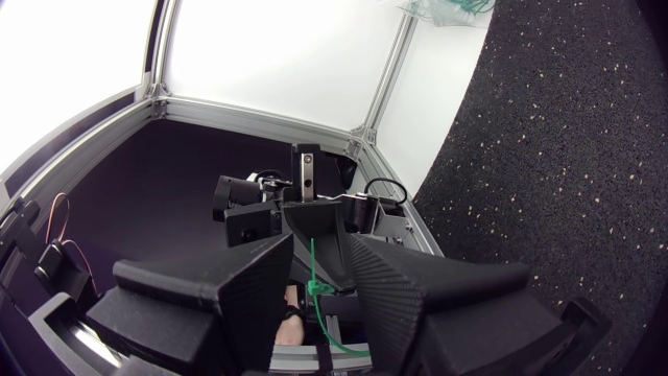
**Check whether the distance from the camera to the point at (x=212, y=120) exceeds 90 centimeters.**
nope

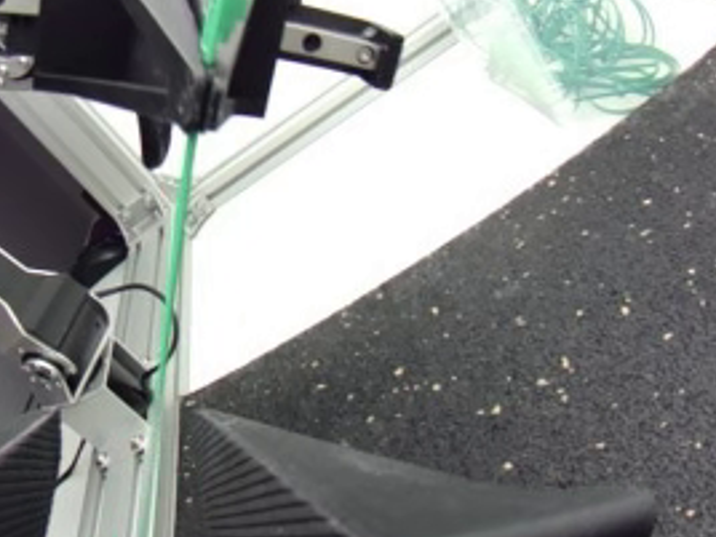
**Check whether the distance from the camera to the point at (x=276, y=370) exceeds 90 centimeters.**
nope

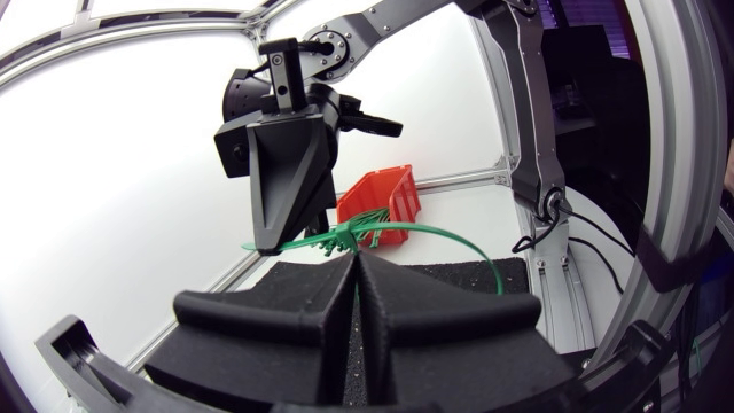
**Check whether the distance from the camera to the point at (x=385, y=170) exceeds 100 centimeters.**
nope

